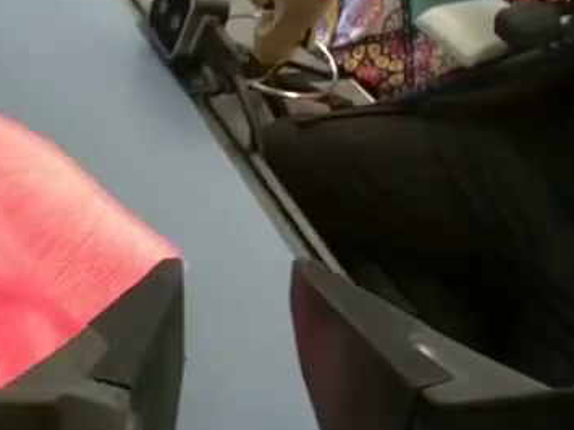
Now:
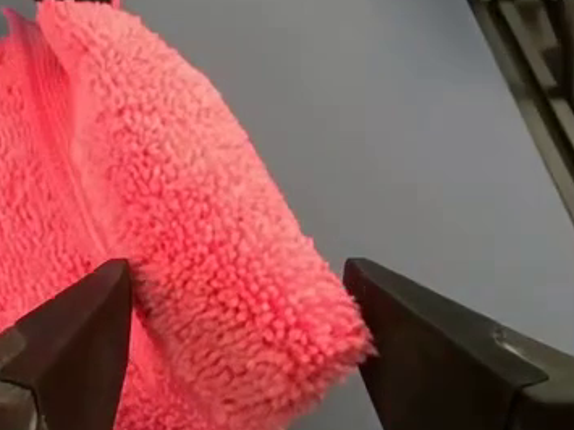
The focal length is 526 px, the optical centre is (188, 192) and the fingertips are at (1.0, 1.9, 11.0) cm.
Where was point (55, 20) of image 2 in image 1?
out of view
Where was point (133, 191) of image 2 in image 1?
[29, 222]
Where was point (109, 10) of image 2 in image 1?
out of view
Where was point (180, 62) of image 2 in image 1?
[40, 139]
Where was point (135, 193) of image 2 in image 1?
[31, 223]
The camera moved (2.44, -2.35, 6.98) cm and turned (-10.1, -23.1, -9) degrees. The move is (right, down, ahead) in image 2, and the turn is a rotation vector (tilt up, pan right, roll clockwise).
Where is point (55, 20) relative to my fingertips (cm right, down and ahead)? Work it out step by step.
In image 1: out of view, so can't triangulate
Depth: about 13.3 cm
Right of the camera = (x - centre x) * depth / focal length = (55 - 188) * 13.3 / 526 = -3.4 cm
Down from the camera = (y - centre y) * depth / focal length = (20 - 192) * 13.3 / 526 = -4.3 cm
From the fingertips = (right, down, depth) - fingertips = (-3.4, -4.3, 13.3) - (1.0, 1.9, 11.0) = (-4.4, -6.2, 2.3) cm
Is that point where the fingertips would close? no
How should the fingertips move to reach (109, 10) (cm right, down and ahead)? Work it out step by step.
In image 1: out of view, so can't triangulate
Depth: about 13.5 cm
Right of the camera = (x - centre x) * depth / focal length = (109 - 188) * 13.5 / 526 = -2.0 cm
Down from the camera = (y - centre y) * depth / focal length = (10 - 192) * 13.5 / 526 = -4.7 cm
From the fingertips = (right, down, depth) - fingertips = (-2.0, -4.7, 13.5) - (1.0, 1.9, 11.0) = (-3.0, -6.6, 2.5) cm
Is that point where the fingertips would close? no
